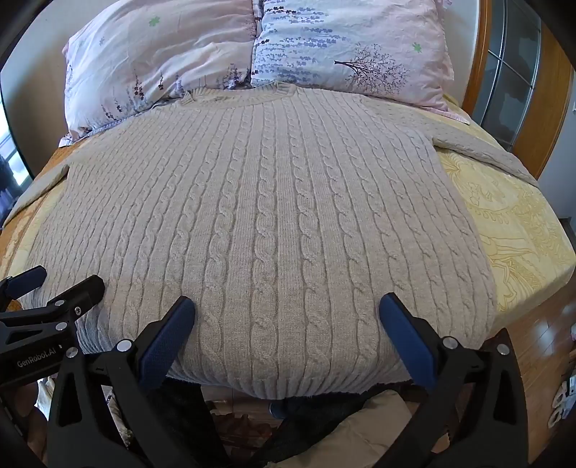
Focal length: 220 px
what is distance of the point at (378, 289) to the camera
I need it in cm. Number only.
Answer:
12.4
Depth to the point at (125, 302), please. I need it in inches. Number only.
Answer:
4.3
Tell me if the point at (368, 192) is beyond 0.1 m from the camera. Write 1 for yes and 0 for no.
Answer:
1
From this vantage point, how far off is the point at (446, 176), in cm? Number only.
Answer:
19.7
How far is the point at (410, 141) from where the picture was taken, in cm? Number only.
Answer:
23.0
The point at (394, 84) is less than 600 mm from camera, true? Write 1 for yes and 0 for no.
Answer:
1
